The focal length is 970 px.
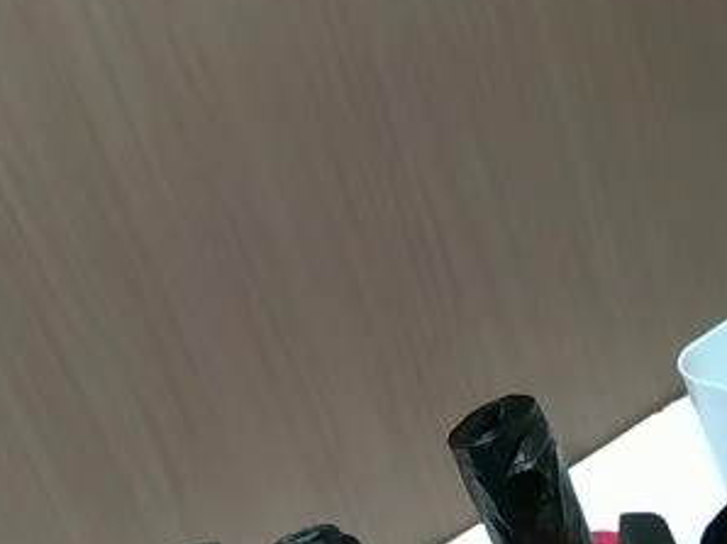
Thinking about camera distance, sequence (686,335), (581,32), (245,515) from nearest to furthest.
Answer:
(245,515)
(581,32)
(686,335)

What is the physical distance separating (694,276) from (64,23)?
0.460 meters

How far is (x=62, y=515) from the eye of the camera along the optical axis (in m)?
0.528

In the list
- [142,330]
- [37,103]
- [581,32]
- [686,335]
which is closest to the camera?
[37,103]

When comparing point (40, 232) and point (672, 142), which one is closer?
point (40, 232)

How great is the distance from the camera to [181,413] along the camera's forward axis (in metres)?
0.548

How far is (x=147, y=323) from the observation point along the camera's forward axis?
533 millimetres

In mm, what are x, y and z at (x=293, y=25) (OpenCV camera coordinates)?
(-39, -140, 543)

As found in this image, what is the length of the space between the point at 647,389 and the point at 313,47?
345mm

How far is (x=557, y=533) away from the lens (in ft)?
1.332

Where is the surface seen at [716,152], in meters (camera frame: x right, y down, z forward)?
(0.253, -0.086, 0.683)

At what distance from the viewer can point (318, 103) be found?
0.555m

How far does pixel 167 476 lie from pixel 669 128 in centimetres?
40.5

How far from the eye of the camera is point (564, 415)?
2.171 feet

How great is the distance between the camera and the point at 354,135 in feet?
1.862

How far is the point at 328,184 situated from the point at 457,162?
8.8 centimetres

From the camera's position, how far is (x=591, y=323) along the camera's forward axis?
2.164 feet

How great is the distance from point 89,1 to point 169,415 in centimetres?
22.9

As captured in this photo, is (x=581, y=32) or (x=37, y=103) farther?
(x=581, y=32)

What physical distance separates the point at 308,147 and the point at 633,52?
24.1 cm

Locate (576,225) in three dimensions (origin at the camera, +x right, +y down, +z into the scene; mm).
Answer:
(143, -31, 642)

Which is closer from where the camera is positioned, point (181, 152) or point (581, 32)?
point (181, 152)

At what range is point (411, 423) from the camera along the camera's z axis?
612 mm
